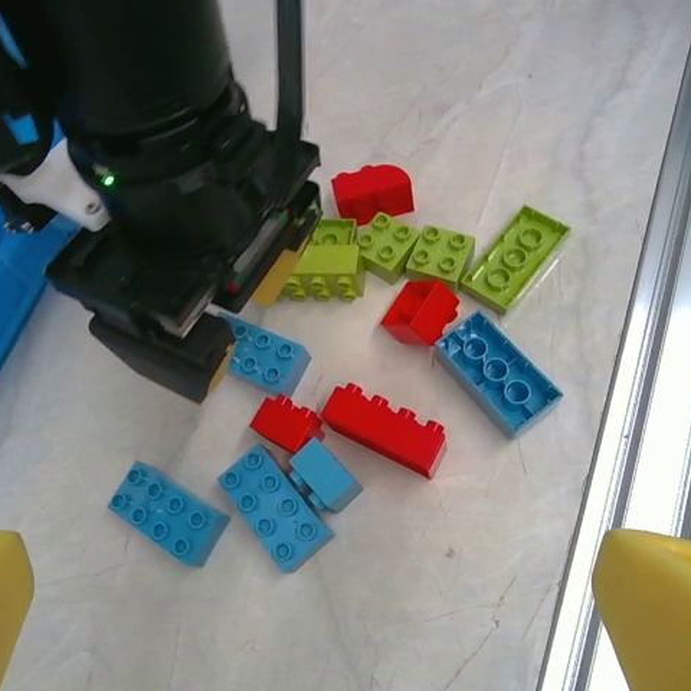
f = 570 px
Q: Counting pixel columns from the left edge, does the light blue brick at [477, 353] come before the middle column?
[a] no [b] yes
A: a
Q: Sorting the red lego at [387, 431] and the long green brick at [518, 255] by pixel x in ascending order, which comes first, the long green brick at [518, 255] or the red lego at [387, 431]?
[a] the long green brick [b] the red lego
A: b
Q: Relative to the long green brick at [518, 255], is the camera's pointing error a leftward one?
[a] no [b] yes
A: b
